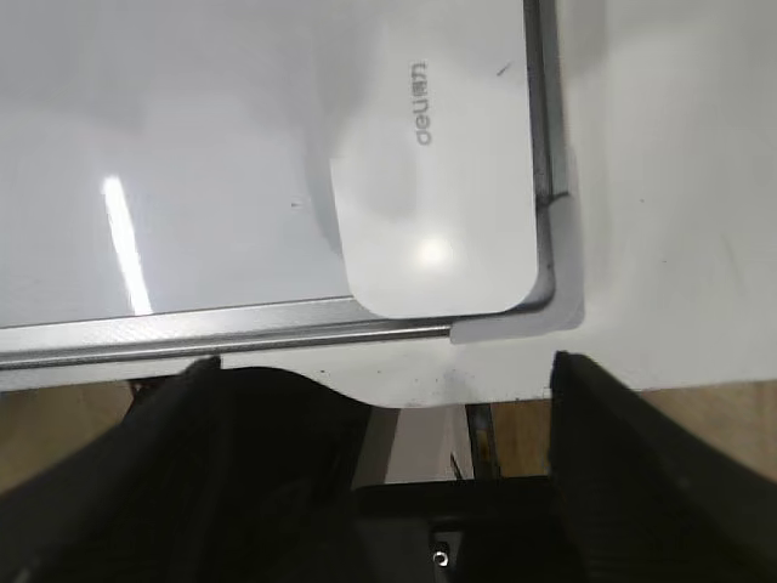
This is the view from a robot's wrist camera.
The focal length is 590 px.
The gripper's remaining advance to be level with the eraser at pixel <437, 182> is 2.9 inches.
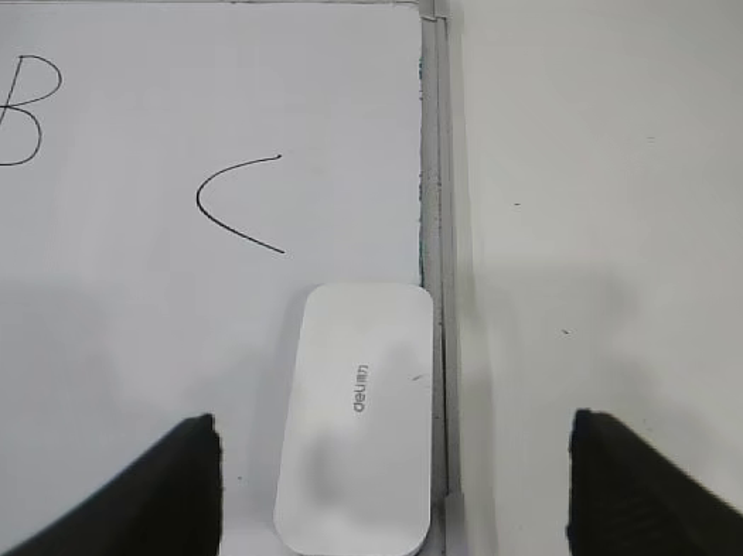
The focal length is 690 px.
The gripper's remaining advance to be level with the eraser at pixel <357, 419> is 5.9 inches.
